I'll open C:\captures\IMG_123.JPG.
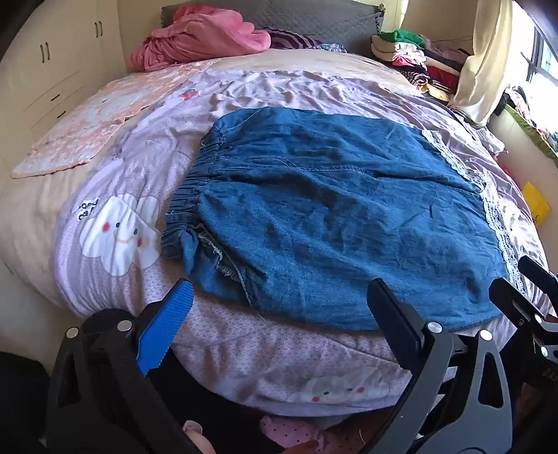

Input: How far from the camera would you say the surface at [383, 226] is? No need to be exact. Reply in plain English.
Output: It's 194 mm away.
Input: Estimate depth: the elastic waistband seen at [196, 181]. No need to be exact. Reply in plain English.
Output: Somewhere near 222 mm.
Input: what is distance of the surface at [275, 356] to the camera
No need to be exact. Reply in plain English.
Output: Roughly 158 mm from the viewpoint.
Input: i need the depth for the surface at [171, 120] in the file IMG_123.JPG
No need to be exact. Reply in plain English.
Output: 332 mm, roughly.
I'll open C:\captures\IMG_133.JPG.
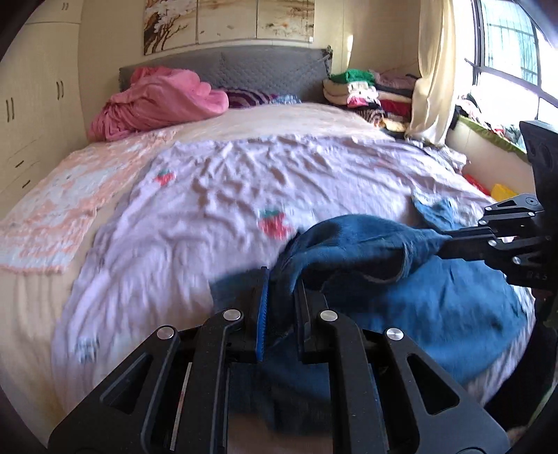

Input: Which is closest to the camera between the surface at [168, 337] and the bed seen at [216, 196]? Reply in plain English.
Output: That would be the surface at [168, 337].
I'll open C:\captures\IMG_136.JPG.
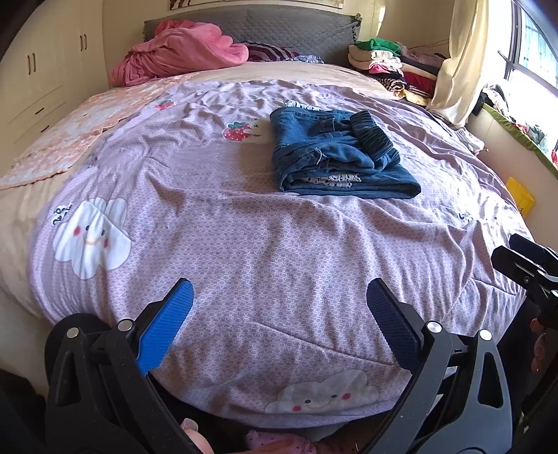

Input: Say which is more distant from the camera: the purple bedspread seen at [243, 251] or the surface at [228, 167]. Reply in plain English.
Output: The surface at [228, 167] lies farther out.
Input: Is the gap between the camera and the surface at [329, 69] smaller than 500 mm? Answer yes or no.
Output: No.
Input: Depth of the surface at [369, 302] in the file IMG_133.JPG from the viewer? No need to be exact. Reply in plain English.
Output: Roughly 184 mm.
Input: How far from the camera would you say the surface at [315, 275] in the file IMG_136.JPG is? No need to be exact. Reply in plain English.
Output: It's roughly 175 mm from the lens.
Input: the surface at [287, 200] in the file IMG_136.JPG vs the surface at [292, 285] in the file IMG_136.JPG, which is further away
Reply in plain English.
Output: The surface at [287, 200] in the file IMG_136.JPG.
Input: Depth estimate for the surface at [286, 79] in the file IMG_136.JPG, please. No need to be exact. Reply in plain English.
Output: About 753 mm from the camera.
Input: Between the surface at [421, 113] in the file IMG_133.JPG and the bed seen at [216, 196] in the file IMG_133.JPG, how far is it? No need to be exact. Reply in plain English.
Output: Around 1895 mm.
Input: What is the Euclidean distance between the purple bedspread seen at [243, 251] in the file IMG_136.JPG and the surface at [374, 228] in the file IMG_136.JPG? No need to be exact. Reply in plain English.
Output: Best guess: 132 mm.
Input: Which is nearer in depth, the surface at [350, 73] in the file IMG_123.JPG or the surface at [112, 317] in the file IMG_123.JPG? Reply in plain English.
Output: The surface at [112, 317] in the file IMG_123.JPG is in front.
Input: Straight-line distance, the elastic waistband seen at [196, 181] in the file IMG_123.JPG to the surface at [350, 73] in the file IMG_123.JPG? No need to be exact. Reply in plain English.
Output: It comes to 884 mm.
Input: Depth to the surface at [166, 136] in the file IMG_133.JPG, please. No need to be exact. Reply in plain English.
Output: Somewhere near 826 mm.
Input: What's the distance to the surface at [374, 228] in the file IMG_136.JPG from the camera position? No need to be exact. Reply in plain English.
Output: Roughly 206 mm from the viewpoint.
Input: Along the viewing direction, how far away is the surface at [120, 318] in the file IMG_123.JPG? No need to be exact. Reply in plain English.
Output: I'd say 163 mm.
